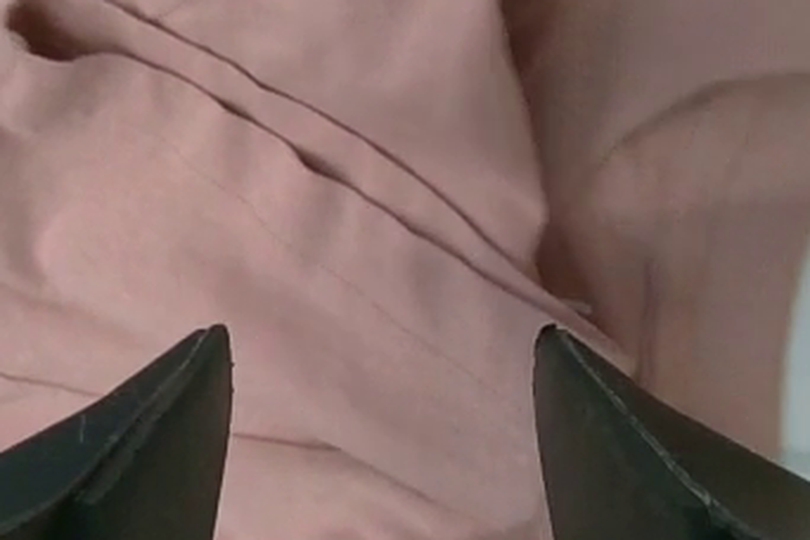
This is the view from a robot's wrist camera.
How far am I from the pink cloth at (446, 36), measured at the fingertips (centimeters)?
6.2cm

